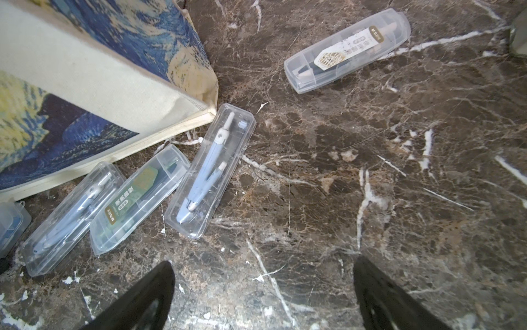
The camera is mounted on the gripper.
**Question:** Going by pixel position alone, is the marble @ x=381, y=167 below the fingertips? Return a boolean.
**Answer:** False.

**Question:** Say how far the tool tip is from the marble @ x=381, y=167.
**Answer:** 15.2 centimetres.

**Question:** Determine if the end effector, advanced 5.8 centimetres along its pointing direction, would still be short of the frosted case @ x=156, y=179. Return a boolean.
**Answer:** True

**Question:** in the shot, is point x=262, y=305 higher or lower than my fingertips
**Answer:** Lower.

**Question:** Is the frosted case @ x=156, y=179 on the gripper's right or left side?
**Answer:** Left.

